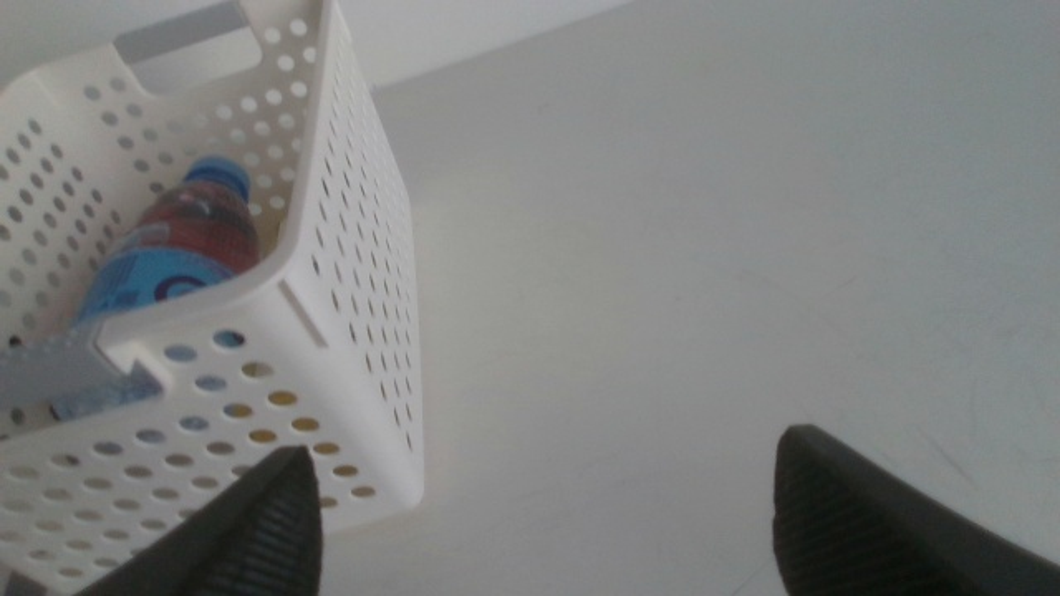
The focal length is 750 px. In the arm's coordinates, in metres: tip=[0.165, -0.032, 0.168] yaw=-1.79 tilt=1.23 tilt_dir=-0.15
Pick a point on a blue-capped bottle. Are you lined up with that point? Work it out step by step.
Blue-capped bottle: at (174, 264)
Spot straight below the gripper: below the image
Gap right in the image ≈ -0.167 m
Gap up in the image ≈ 0.178 m
Image right, in the arm's axes = (cos(yaw), sin(yaw)) = (cos(-1.79), sin(-1.79)) = (-0.217, -0.976)
Image up, in the arm's axes = (-sin(yaw), cos(yaw)) = (0.976, -0.217)
Move = gap right * image right + gap up * image up = -0.167 * (-0.217, -0.976) + 0.178 * (0.976, -0.217) = (0.210, 0.124) m
New position = tip + move = (0.165, -0.032) + (0.210, 0.124) = (0.375, 0.092) m
Distance to move = sqrt(0.210^2 + 0.124^2) = 0.244 m
Lined up (within 0.02 m)? 0.244 >= 0.02, so no
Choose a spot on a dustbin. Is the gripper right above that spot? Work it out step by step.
Dustbin: at (358, 315)
Spot straight below the gripper: below the image
Gap right in the image ≈ -0.082 m
Gap up in the image ≈ 0.134 m
Image right, in the arm's axes = (cos(yaw), sin(yaw)) = (cos(-1.79), sin(-1.79)) = (-0.217, -0.976)
Image up, in the arm's axes = (-sin(yaw), cos(yaw)) = (0.976, -0.217)
Move = gap right * image right + gap up * image up = -0.082 * (-0.217, -0.976) + 0.134 * (0.976, -0.217) = (0.149, 0.051) m
New position = tip + move = (0.165, -0.032) + (0.149, 0.051) = (0.314, 0.019) m
Distance to move = sqrt(0.149^2 + 0.051^2) = 0.157 m
Lined up (within 0.02 m)? 0.157 >= 0.02, so no
